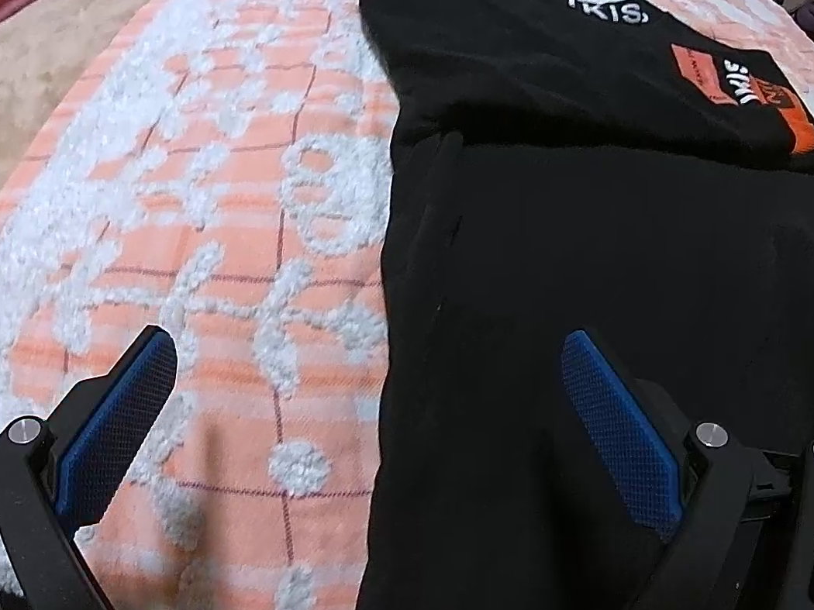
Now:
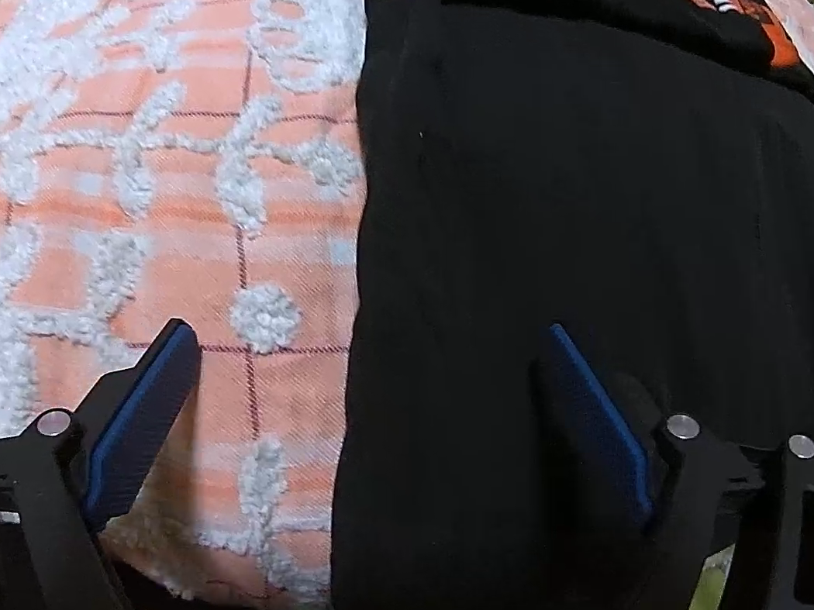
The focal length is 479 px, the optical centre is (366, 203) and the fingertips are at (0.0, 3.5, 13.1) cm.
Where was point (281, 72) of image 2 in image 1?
[312, 233]
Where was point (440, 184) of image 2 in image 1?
[455, 353]
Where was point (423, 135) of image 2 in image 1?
[441, 305]
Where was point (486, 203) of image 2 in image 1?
[497, 366]
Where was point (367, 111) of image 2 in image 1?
[390, 275]
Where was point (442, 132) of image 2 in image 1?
[459, 302]
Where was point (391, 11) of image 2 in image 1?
[415, 161]
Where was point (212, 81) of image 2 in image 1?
[248, 243]
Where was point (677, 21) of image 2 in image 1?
[696, 132]
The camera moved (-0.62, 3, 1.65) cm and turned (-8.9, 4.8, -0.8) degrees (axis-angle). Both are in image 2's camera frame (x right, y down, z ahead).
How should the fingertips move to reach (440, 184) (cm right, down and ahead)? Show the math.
In image 1: (455, 353)
Lens distortion: too large to triangulate
Depth ≈ 13.6 cm
Right of the camera = (x - centre x) × depth / focal length = (440 - 366) × 13.6 / 479 = 2.1 cm
Down from the camera = (y - centre y) × depth / focal length = (184 - 203) × 13.6 / 479 = -0.5 cm
From the fingertips = (right, down, depth) - fingertips = (2.1, -0.5, 13.6) - (0.0, 3.5, 13.1) = (2.1, -4.0, 0.5) cm
Is that point where the fingertips would close? no
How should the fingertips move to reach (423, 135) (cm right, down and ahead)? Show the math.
In image 1: (441, 305)
Lens distortion: small
With the camera's turn undone = (441, 305) rotated by (8.9, -4.8, 0.8) degrees = (398, 229)
Shift in y = 229 - 135 = 94 px
Pixels from centre = 229 - 203 = 26 px
Depth = (focal length × move down - pixels from centre × move ahead) / shift = (479 × 3 - 26 × 1.65) / 94 = (1437 - 42.9) / 94 = 1394.1 / 94 = 14.8 cm
Right of the camera = (x - centre x) × depth / focal length = (423 - 366) × 14.8 / 479 = 1.8 cm
Down from the camera = (y - centre y) × depth / focal length = (135 - 203) × 14.8 / 479 = -2.1 cm
From the fingertips = (right, down, depth) - fingertips = (1.8, -2.1, 14.8) - (0.0, 3.5, 13.1) = (1.8, -5.6, 1.7) cm
Is that point where the fingertips would close? no
